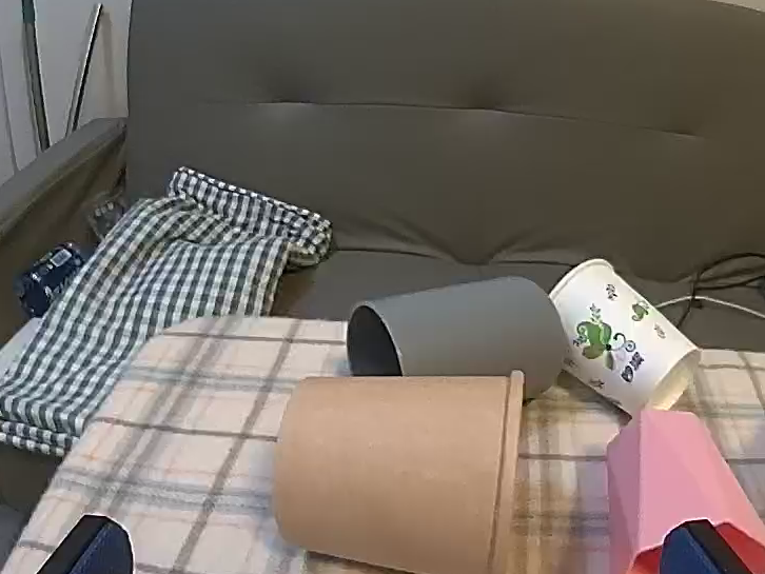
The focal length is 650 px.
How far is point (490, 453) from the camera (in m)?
0.214
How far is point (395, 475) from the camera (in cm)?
22.0
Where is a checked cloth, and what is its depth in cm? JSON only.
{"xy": [209, 249], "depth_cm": 82.4}
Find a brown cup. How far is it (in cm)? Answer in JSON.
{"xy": [391, 472], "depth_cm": 22.0}
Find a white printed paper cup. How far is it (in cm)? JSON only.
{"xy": [630, 353], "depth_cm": 32.8}
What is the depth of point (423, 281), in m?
0.906
